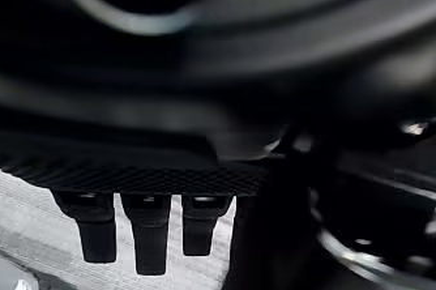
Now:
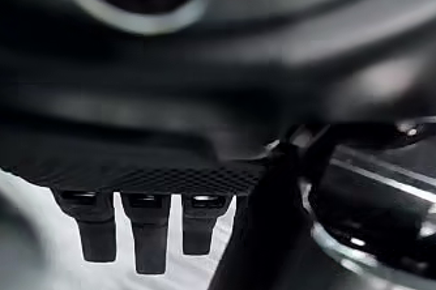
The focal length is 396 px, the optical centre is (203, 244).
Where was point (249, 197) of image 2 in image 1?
on the gripper
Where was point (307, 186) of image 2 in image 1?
on the gripper
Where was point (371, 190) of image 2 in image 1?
on the gripper
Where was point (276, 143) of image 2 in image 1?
on the gripper
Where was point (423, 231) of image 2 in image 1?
on the gripper
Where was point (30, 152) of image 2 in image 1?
on the gripper
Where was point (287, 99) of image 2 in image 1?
on the gripper
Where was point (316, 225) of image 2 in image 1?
on the gripper
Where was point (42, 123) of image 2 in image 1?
on the gripper
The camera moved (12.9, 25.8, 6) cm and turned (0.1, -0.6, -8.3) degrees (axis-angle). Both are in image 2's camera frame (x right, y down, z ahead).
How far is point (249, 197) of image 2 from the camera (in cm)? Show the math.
Same point in image 1: it moves with the camera, so can't triangulate
Depth by eye ≈ 7.5 cm
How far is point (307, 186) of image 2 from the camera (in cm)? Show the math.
Same point in image 1: it moves with the camera, so can't triangulate
Depth by eye ≈ 6.2 cm
